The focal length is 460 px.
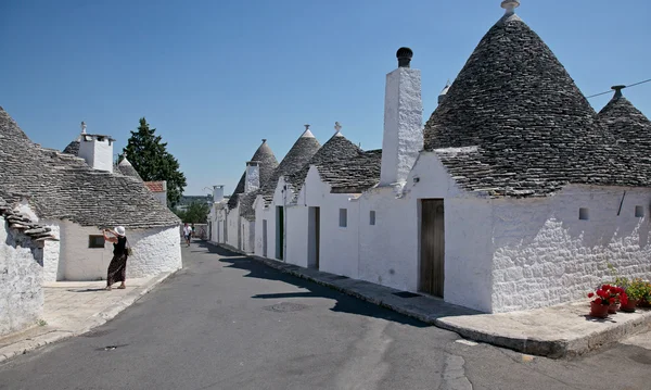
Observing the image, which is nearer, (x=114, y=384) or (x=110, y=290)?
(x=114, y=384)

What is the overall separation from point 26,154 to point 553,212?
15.0m

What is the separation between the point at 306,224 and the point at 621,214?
31.1 ft

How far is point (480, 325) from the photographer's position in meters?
7.12

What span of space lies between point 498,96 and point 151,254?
11153 mm

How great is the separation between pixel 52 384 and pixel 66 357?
3.41 ft

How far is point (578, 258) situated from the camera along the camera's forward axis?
892 centimetres

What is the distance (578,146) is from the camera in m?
9.62

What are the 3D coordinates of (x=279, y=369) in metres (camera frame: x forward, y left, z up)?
(5.47, 0.55, -2.07)

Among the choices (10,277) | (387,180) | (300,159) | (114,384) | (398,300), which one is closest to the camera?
(114,384)

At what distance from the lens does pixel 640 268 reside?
10.0 m

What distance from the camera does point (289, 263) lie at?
57.5 feet

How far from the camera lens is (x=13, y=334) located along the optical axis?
680 centimetres

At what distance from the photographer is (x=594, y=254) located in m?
9.17

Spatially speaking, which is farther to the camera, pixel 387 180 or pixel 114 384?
pixel 387 180

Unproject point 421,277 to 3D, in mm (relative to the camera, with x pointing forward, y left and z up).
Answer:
(10109, -2104, -1807)

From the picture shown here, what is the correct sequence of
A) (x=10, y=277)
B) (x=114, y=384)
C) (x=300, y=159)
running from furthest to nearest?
(x=300, y=159) → (x=10, y=277) → (x=114, y=384)

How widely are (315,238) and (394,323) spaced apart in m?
8.39

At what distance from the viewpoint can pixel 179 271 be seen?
16.4 meters

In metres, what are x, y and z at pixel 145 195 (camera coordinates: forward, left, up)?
(15.85, 6.17, 0.00)

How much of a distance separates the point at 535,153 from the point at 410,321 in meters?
4.16

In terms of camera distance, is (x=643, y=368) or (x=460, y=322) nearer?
(x=643, y=368)

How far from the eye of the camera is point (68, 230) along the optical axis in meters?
13.7
